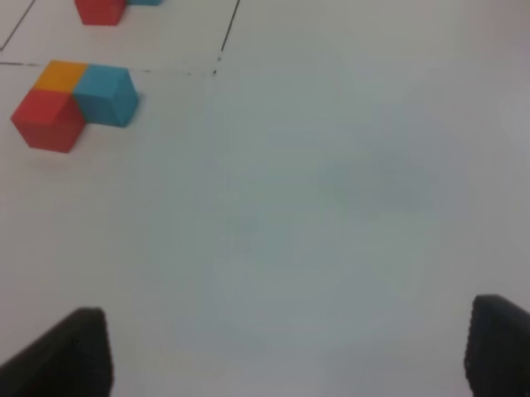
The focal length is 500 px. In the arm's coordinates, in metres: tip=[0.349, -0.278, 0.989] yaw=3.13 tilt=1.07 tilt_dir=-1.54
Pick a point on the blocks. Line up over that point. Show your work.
Blocks: at (50, 120)
Spot straight below the gripper: below the image
Offset right in the image ~ -0.189 m
Offset up in the image ~ 0.275 m
Image right, in the arm's axes = (cos(yaw), sin(yaw)) = (cos(3.13), sin(3.13)) = (-1.000, 0.012)
Image up, in the arm's axes = (-sin(yaw), cos(yaw)) = (-0.012, -1.000)
Move = offset right * image right + offset up * image up = -0.189 * (-1.000, 0.012) + 0.275 * (-0.012, -1.000) = (0.186, -0.277) m
Goal = tip + move = (0.349, -0.278) + (0.186, -0.277) = (0.535, -0.555) m
Distance to move = sqrt(0.186**2 + (-0.277)**2) = 0.334 m
Lined up already (within 0.02 m)? 0.334 >= 0.02, so no
